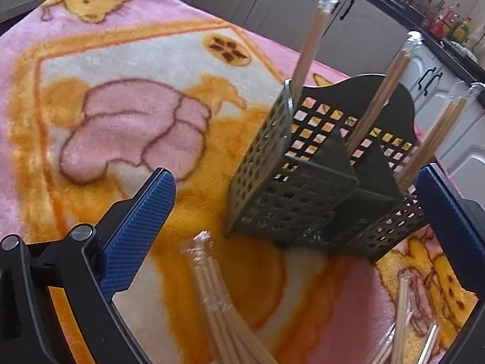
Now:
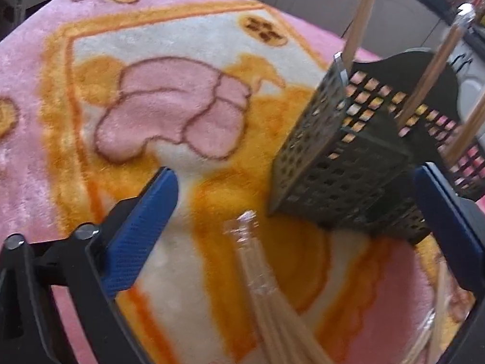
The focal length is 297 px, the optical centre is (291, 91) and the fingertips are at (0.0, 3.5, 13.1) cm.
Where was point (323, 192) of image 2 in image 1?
[275, 214]
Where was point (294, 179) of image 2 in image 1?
[245, 202]
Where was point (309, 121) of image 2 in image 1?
[260, 145]
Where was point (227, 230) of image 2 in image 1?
[184, 249]
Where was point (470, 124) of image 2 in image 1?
[427, 144]
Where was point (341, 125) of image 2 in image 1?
[286, 151]
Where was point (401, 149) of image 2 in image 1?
[348, 173]
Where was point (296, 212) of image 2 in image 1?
[251, 233]
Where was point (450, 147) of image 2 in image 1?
[407, 167]
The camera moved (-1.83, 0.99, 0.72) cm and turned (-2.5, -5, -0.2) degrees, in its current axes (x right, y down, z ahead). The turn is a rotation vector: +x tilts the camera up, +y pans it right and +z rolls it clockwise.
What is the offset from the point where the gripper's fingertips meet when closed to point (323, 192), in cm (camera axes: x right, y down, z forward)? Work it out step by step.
Same point in image 1: (275, 214)
Lens distortion: too large to triangulate
Estimated depth ≈ 21.5 cm
Right of the camera ≈ 2.4 cm
Down from the camera ≈ 7.6 cm
From the fingertips = (right, down, depth) - fingertips = (2.4, 7.6, 21.5) - (0.0, 3.5, 13.1) = (2.4, 4.1, 8.4) cm
Between the fingers? no
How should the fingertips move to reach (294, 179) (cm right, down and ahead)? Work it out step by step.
Same point in image 1: (245, 202)
Lens distortion: too large to triangulate
Estimated depth ≈ 20.7 cm
Right of the camera ≈ 0.2 cm
Down from the camera ≈ 6.3 cm
From the fingertips = (right, down, depth) - fingertips = (0.2, 6.3, 20.7) - (0.0, 3.5, 13.1) = (0.2, 2.8, 7.6) cm
Between the fingers? no
